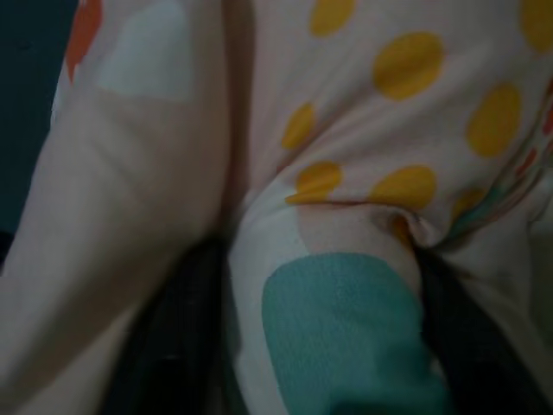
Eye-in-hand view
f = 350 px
(1) Which one's nearer, the point at (x=175, y=341) or the point at (x=484, y=262)?
Solution: the point at (x=175, y=341)
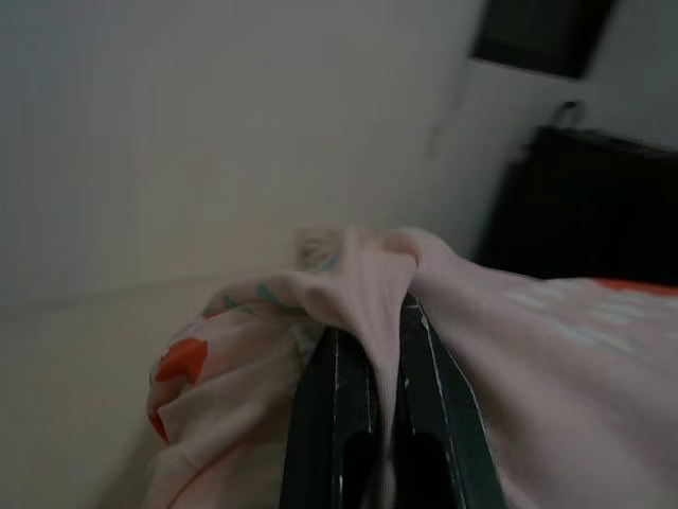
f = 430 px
(2) Which one's nearer, the point at (x=185, y=382) or the point at (x=499, y=343)?
Solution: the point at (x=499, y=343)
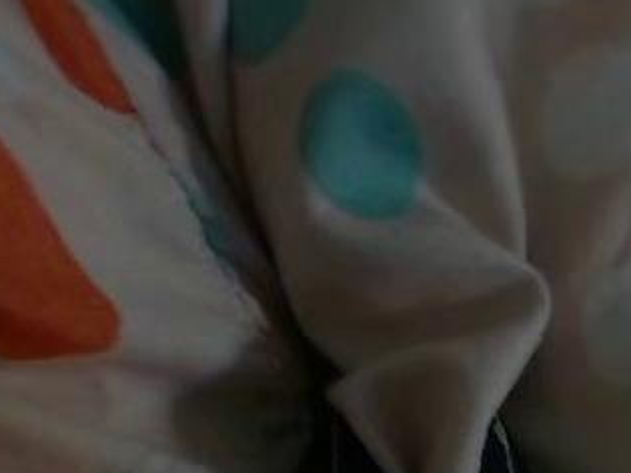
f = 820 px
(3) Which one's nearer, the point at (x=55, y=243) or the point at (x=231, y=215)?
Solution: the point at (x=55, y=243)
